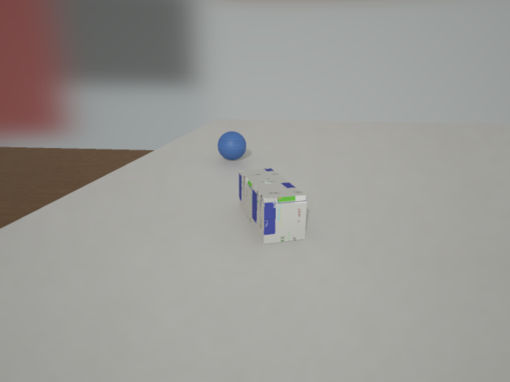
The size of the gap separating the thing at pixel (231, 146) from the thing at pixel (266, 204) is 176 mm.
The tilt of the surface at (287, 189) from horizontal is 0°.
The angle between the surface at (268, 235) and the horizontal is 90°.
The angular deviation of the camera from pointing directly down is 72°.
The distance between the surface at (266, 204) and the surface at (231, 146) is 260 mm.
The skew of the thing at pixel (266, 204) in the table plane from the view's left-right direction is 75°.
